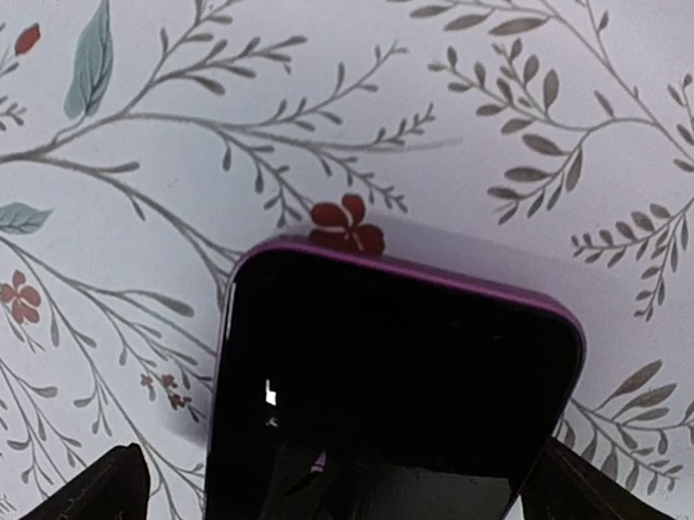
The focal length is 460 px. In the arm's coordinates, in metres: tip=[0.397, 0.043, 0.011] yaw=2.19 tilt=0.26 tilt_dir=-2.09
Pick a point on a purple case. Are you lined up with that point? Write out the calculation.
Purple case: pixel (392, 376)
Spot straight below the gripper: (332, 473)
Error right in the image ≈ 0.013 m
Error up in the image ≈ 0.028 m
Image right, in the arm's axes = (cos(yaw), sin(yaw)) = (cos(2.19), sin(2.19)) = (-0.580, 0.814)
Image up, in the arm's axes = (-sin(yaw), cos(yaw)) = (-0.814, -0.580)
Move = error right × image right + error up × image up = 0.013 × (-0.580, 0.814) + 0.028 × (-0.814, -0.580) = (-0.030, -0.006) m
New position = tip + move = (0.397, 0.043) + (-0.030, -0.006) = (0.367, 0.037) m
Distance to move = √((-0.030)² + (-0.006)²) = 0.031 m
Lined up (within 0.02 m)? 0.031 ≥ 0.02, so no
